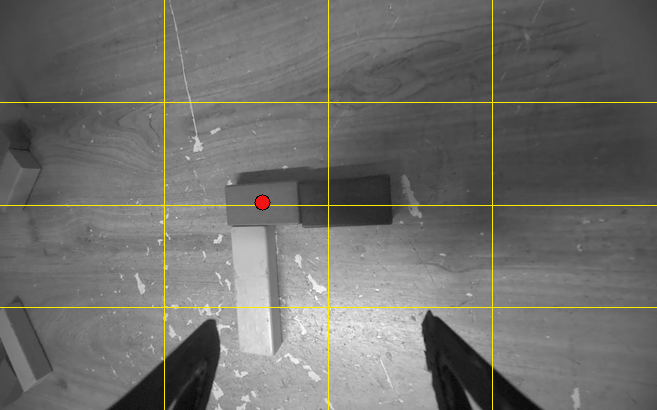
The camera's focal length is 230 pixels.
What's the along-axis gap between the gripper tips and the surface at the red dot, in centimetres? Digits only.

8.4

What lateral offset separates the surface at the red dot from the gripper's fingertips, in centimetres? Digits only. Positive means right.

-4.4

